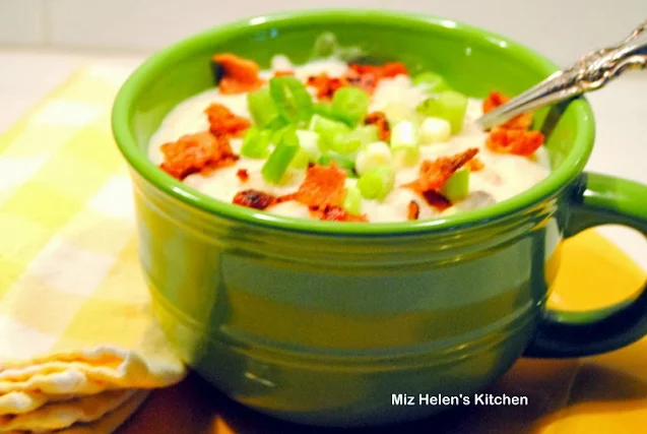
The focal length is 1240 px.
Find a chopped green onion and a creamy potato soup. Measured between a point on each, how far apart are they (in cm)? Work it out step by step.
Chopped green onion: pixel (280, 158), depth ~ 29.9 cm
Creamy potato soup: pixel (344, 142), depth ~ 31.5 cm
Gap in the image plane ~ 1.6 cm
Depth gap = 31.5 - 29.9 = 1.6 cm
Straight-line distance = sqrt(gap in the image plane**2 + depth gap**2) = sqrt(1.6**2 + 1.6**2) = 2.3 cm
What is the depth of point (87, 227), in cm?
35.6
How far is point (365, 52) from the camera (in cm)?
36.7
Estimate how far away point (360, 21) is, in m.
0.360
